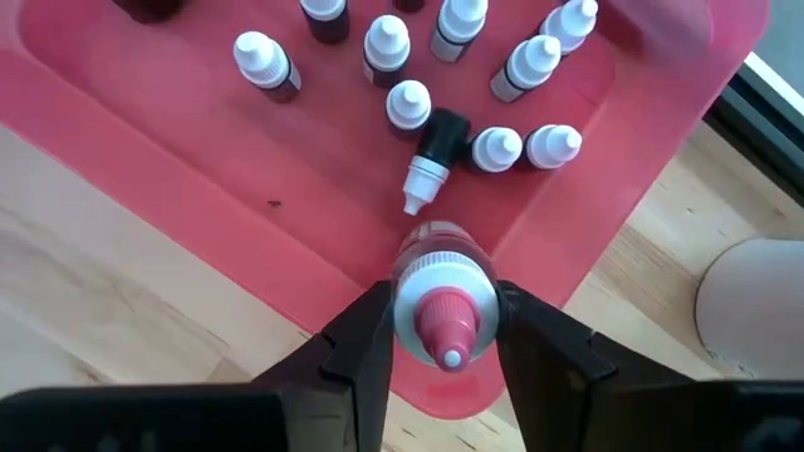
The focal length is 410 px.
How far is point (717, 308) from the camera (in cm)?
19.5
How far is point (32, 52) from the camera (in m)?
0.18
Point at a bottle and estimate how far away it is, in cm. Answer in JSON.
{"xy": [266, 67], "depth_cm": 14.5}
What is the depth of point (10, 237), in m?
0.18
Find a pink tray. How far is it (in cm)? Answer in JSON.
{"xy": [264, 181], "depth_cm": 18.7}
